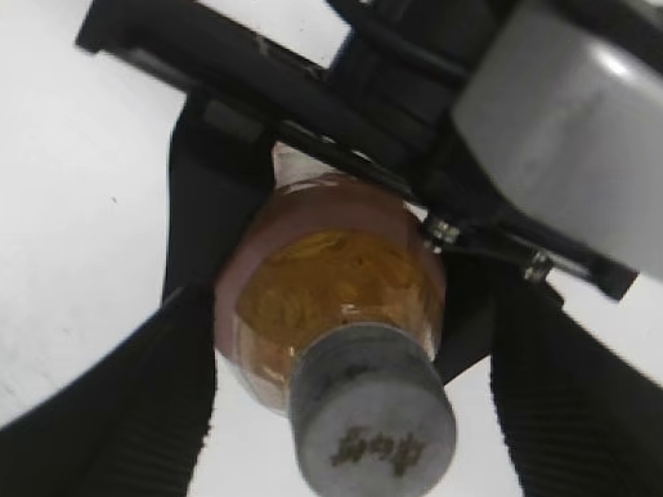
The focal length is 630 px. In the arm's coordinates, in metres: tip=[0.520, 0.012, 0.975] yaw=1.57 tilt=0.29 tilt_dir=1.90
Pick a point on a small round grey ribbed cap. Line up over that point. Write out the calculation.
Small round grey ribbed cap: pixel (371, 415)
Going straight down, the gripper lands at: (359, 333)
Offset right in the picture: about -0.003 m
Offset up in the picture: about -0.004 m
Picture right, in the arm's axes = (cos(yaw), sin(yaw)) = (cos(1.57), sin(1.57)) = (0.001, 1.000)
Picture up, in the arm's axes = (-sin(yaw), cos(yaw)) = (-1.000, 0.001)
Move = offset right * picture right + offset up * picture up = -0.003 * (0.001, 1.000) + (-0.004) * (-1.000, 0.001) = (0.004, -0.003) m
New position = tip + move = (0.520, 0.012) + (0.004, -0.003) = (0.524, 0.009) m
Distance to move = sqrt(0.004^2 + (-0.003)^2) = 0.005 m
Lined up before moving (within 0.02 m)? 0.005 < 0.02, so yes
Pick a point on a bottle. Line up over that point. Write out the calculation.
Bottle: pixel (331, 286)
Going straight down, the gripper lands at: (359, 333)
Offset right in the picture: about -0.002 m
Offset up in the picture: about 0.003 m
Picture right, in the arm's axes = (cos(yaw), sin(yaw)) = (cos(1.57), sin(1.57)) = (0.001, 1.000)
Picture up, in the arm's axes = (-sin(yaw), cos(yaw)) = (-1.000, 0.001)
Move = offset right * picture right + offset up * picture up = -0.002 * (0.001, 1.000) + 0.003 * (-1.000, 0.001) = (-0.003, -0.002) m
New position = tip + move = (0.520, 0.012) + (-0.003, -0.002) = (0.517, 0.010) m
Distance to move = sqrt((-0.003)^2 + (-0.002)^2) = 0.004 m
Lined up before moving (within 0.02 m)? 0.004 < 0.02, so yes
